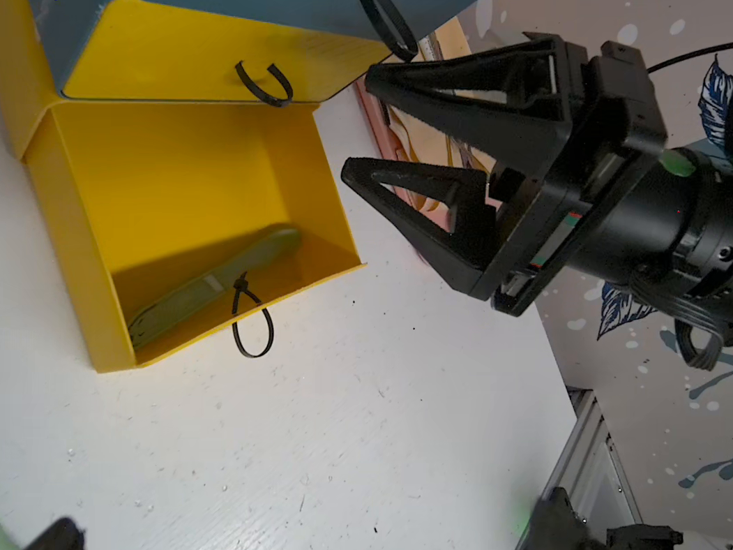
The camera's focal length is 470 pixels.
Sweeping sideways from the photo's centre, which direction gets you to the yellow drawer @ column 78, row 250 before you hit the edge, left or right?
Left.
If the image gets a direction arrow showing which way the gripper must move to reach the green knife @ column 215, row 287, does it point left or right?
Left.
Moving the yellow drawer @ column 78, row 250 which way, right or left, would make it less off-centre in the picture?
Right.
